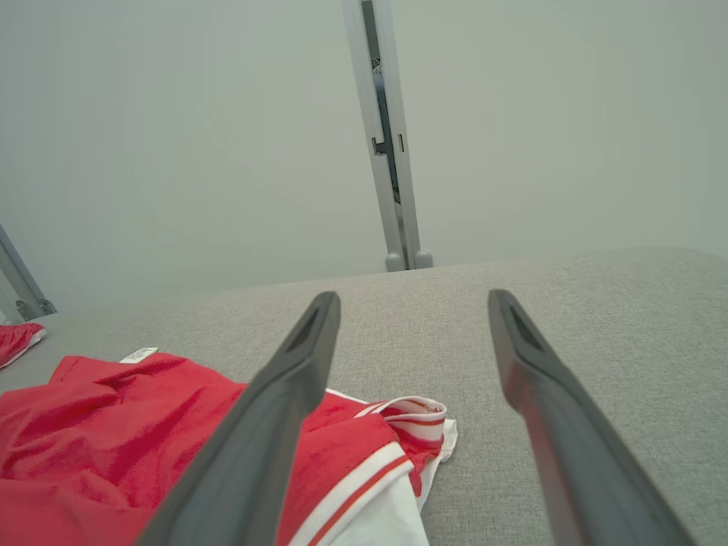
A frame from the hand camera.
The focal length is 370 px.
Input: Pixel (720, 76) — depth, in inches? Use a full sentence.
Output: The distance between the lens and pixel (720, 76) is 23.9 inches.
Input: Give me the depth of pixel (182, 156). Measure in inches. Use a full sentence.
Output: The range from the camera to pixel (182, 156) is 33.9 inches.
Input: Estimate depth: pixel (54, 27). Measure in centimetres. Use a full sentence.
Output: In this image, the depth of pixel (54, 27) is roughly 78.0 centimetres.
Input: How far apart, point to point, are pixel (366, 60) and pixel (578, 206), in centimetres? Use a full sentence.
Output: Between pixel (366, 60) and pixel (578, 206), the distance is 52.4 centimetres.
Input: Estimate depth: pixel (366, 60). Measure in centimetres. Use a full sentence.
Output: From where the picture was taken, pixel (366, 60) is about 72.0 centimetres away.
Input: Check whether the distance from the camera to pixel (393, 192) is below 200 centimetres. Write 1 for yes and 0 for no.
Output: 1
